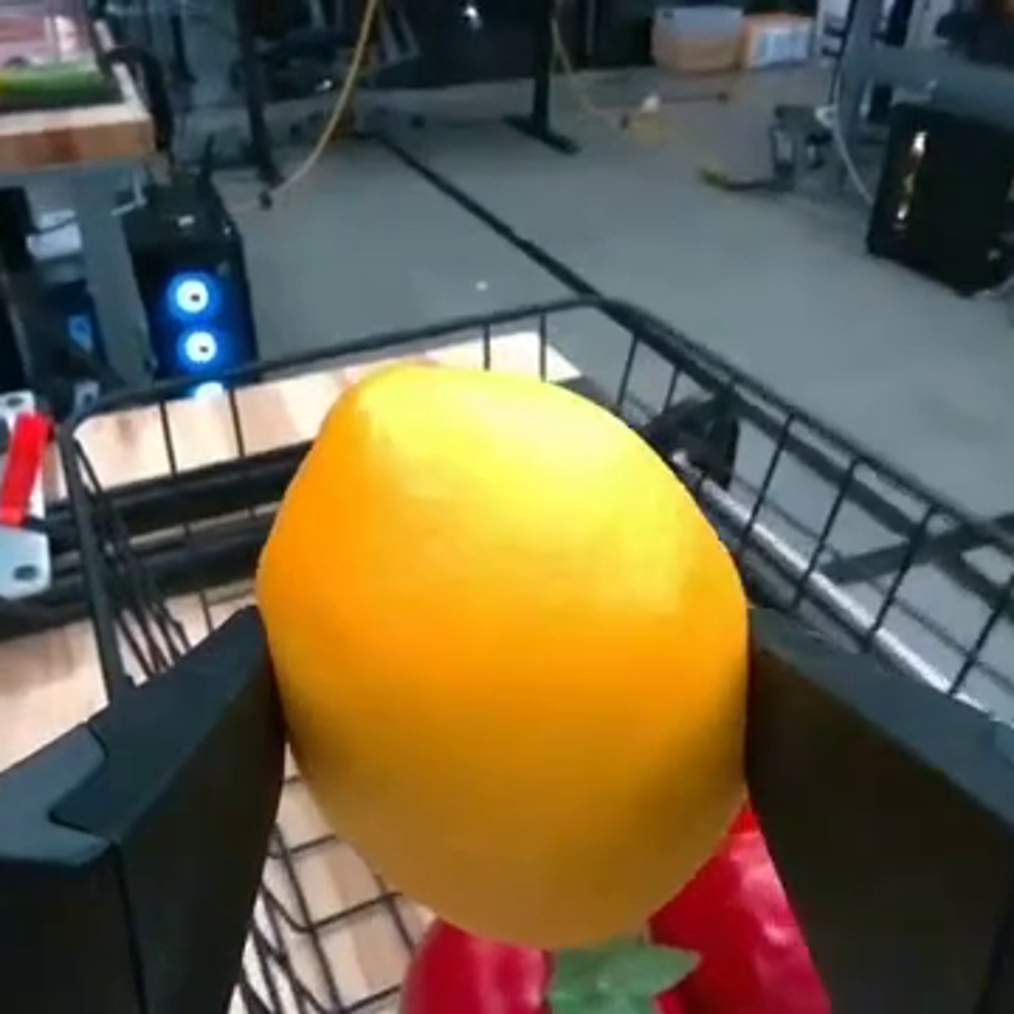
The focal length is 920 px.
Looking at the yellow-orange round fruit, how wide is it? Report lengths in cm. No need to be exact. 5
If I'm looking through this camera, how far away is the yellow-orange round fruit? Report lengths in cm. No need to be exact. 8
